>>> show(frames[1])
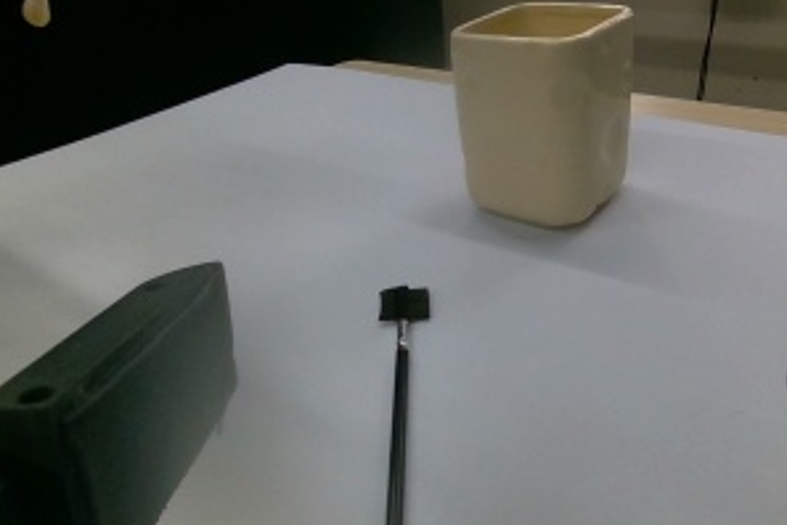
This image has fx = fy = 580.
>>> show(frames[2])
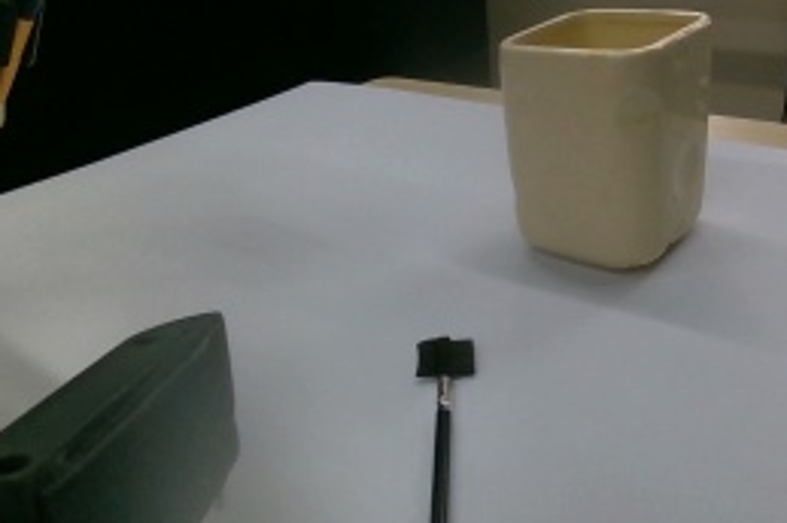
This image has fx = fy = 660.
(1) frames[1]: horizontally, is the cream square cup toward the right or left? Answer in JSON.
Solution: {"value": "right"}
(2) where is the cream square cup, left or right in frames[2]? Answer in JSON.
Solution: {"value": "right"}
